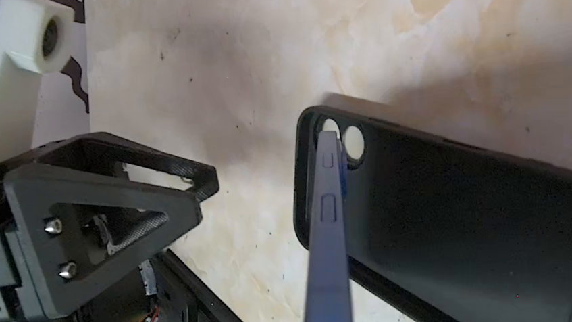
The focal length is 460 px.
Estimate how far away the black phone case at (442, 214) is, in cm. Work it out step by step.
True size ≈ 7.4 cm
Edge pixels: (414, 319), (462, 143)
Size in pixels = √((462 − 414)² + (319 − 143)²) = 182 px
Distance from the camera = focal length × true size / size in pixels = 460 × 7.4 / 182 = 18.7 cm
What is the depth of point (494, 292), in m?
0.171
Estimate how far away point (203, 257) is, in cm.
37.8
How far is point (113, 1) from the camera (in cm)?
48.9
